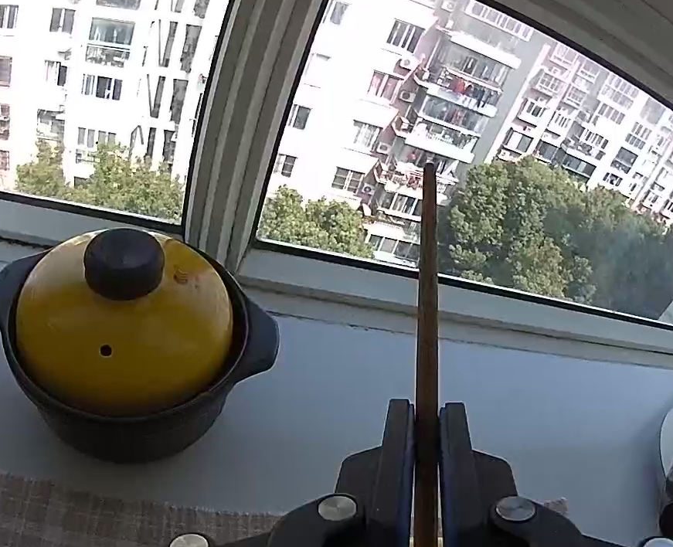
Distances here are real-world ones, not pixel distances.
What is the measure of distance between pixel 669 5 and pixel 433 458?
15.02 inches

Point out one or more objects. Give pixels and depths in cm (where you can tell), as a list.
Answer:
- brown wooden chopstick (425, 302)
- window (498, 178)
- yellow lid (127, 333): 24.3 cm

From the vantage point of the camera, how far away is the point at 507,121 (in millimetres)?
403

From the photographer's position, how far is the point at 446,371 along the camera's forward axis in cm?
43.8

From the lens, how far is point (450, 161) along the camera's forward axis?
16.86 inches

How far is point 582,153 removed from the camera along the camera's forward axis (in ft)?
1.393

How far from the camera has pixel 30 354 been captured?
0.747 ft

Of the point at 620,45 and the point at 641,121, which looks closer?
the point at 620,45

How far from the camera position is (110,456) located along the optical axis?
10.42 inches

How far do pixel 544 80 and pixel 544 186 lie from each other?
11.7 centimetres

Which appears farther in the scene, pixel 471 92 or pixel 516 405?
pixel 516 405

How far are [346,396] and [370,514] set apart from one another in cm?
30.9

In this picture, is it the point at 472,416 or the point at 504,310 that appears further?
the point at 504,310

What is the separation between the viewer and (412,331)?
1.544ft

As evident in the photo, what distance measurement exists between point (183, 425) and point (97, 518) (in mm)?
88

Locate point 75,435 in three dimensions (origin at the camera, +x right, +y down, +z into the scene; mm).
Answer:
(-160, 92, 242)

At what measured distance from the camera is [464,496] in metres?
0.077

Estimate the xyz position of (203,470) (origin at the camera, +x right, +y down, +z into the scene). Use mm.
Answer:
(-93, 128, 290)
